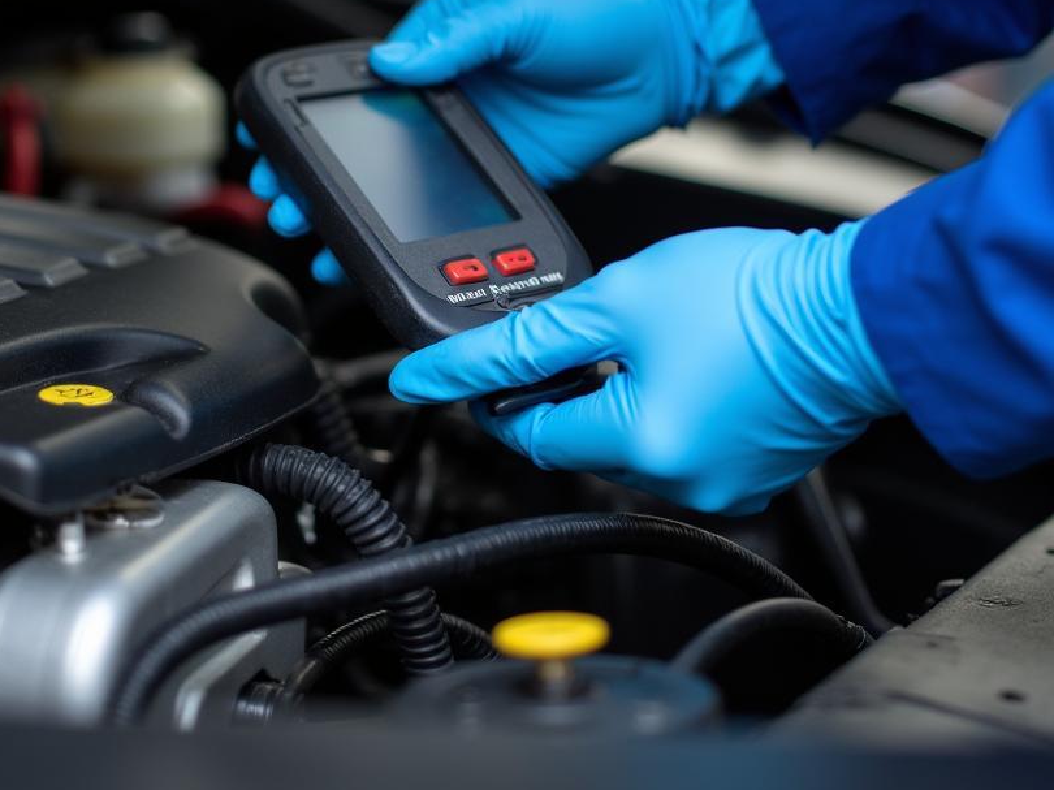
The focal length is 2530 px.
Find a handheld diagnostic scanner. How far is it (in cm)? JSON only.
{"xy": [411, 197], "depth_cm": 106.8}
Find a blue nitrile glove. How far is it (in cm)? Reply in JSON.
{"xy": [573, 59], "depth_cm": 121.7}
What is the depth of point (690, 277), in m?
0.995
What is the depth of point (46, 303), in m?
1.021
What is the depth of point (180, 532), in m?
0.918
